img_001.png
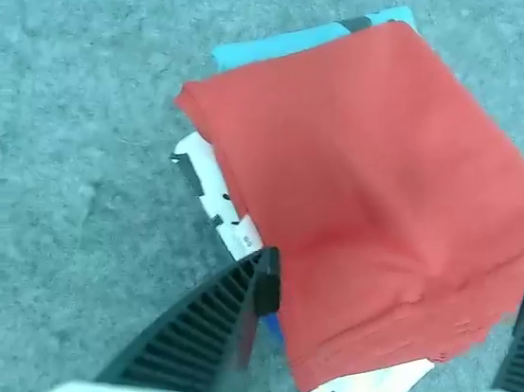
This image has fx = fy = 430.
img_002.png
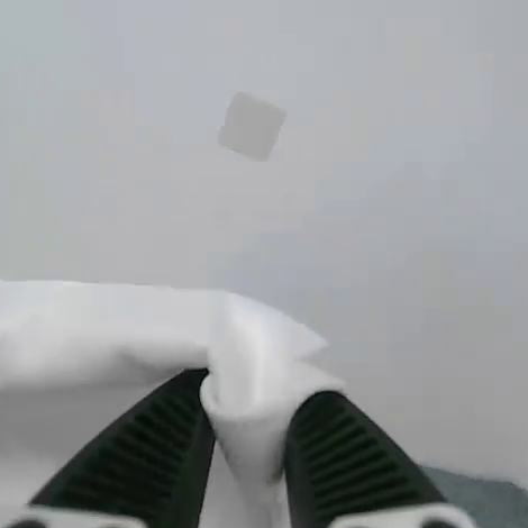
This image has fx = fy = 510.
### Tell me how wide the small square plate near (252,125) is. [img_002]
0.060 m

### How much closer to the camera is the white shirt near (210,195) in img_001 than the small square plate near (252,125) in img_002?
0.323 m

